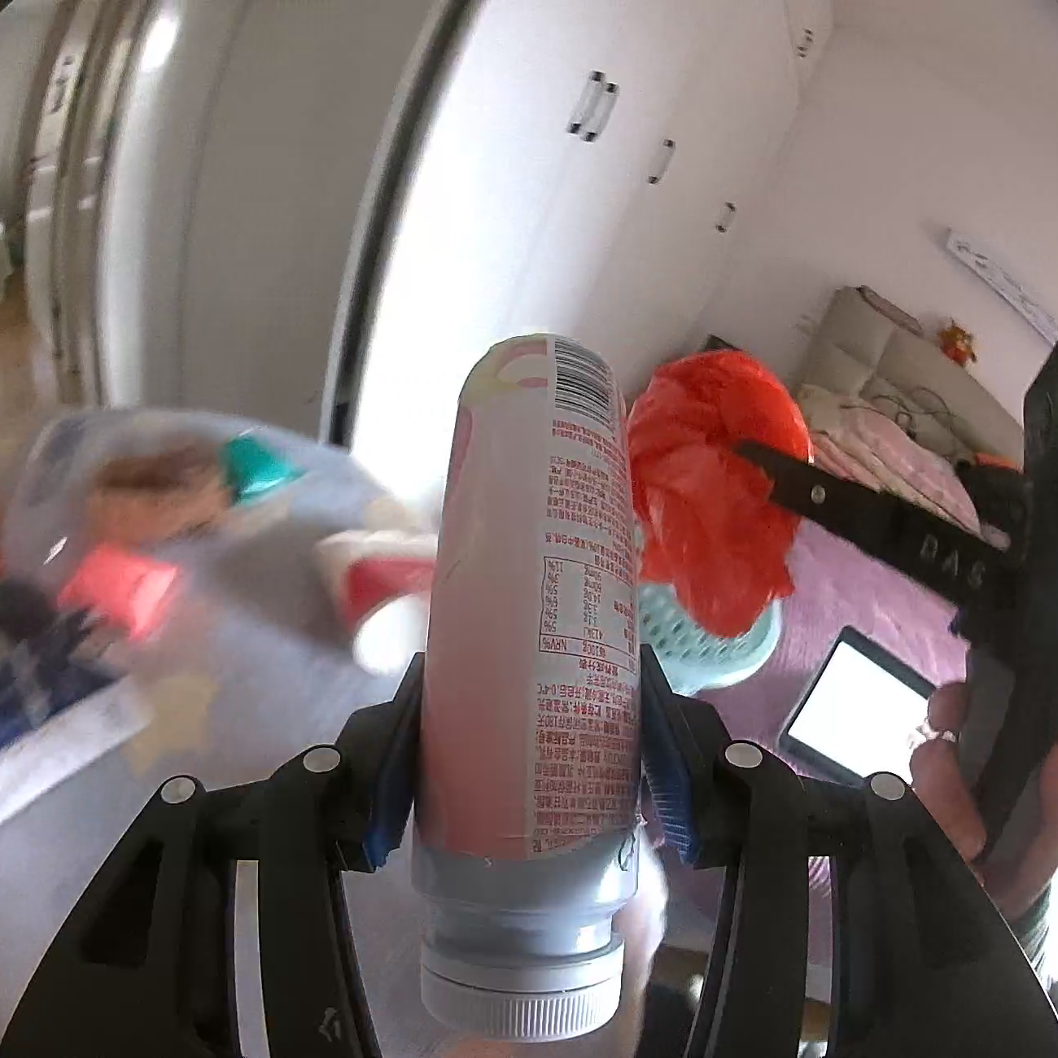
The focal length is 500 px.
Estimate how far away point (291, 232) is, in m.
0.54
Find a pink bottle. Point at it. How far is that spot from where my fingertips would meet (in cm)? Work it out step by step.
Where the fingertips would meet: pixel (535, 668), depth ≈ 13.1 cm
Pink bottle: pixel (536, 602), depth ≈ 9.1 cm
Ahead = object depth − fingertip depth = 9.1 − 13.1 = -4.0 cm
Right of the fingertips ≈ 0.0 cm
Down from the fingertips ≈ -2.3 cm
Total distance = √(ahead² + right² + down²) = √((-4.0)² + 0.0² + (-2.3)²) = 4.6 cm
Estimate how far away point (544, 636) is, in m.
0.09
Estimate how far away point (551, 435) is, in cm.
10.9
